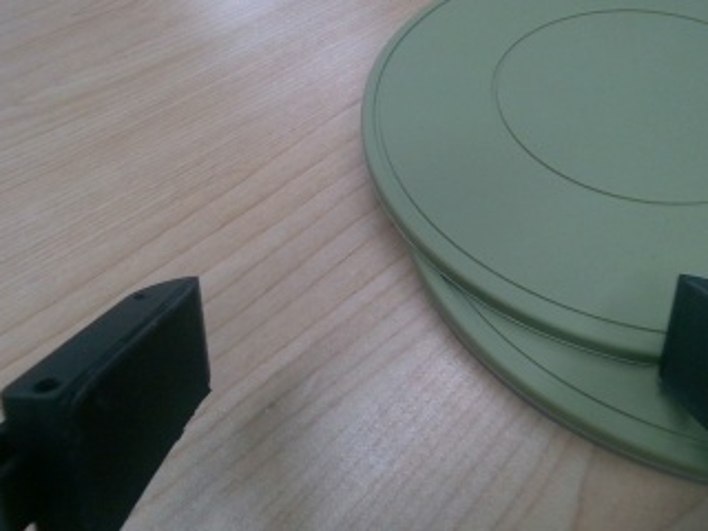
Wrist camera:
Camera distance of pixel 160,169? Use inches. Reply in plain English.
Around 6.4 inches.

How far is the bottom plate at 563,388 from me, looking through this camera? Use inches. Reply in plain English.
Looks like 3.8 inches.

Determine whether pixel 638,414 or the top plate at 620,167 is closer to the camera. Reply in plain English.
The nearer one is pixel 638,414.

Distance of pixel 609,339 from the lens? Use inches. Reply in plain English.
I'd estimate 3.4 inches.

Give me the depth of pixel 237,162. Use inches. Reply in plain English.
6.3 inches, roughly.

